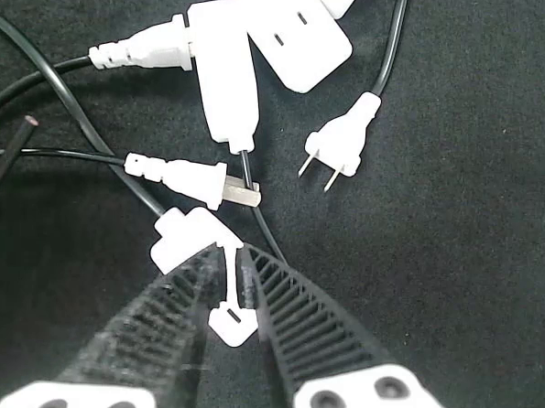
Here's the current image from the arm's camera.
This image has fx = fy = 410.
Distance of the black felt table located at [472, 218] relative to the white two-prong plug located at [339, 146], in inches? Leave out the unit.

2.9

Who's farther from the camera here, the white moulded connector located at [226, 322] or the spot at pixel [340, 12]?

spot at pixel [340, 12]

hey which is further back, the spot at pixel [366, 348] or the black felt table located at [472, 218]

black felt table located at [472, 218]

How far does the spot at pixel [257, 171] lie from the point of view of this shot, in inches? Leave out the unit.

7.2

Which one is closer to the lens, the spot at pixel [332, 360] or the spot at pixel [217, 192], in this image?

spot at pixel [332, 360]

